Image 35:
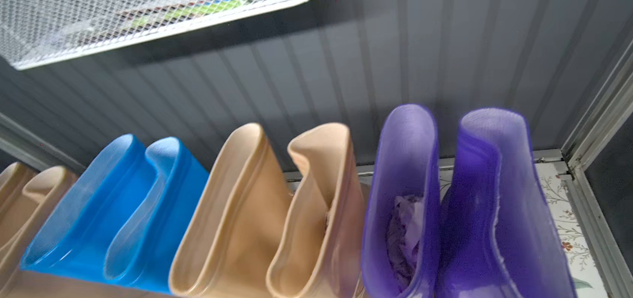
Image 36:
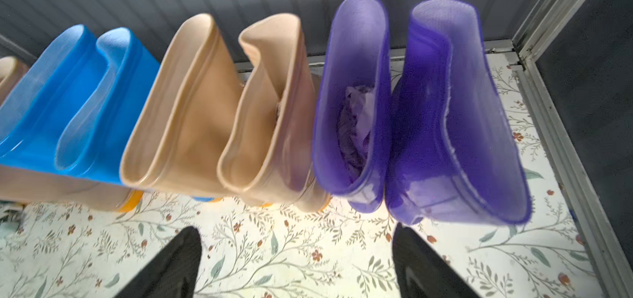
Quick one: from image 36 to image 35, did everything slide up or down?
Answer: Down.
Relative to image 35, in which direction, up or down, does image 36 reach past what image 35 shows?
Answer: Down.
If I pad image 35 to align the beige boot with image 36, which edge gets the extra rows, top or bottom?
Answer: Bottom.
